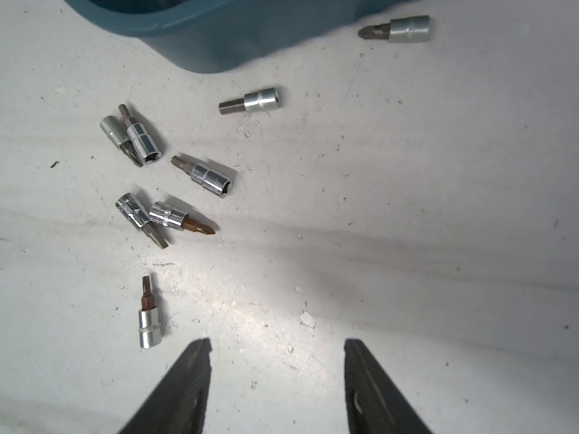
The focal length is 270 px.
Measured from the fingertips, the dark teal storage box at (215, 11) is 11.3 centimetres away.
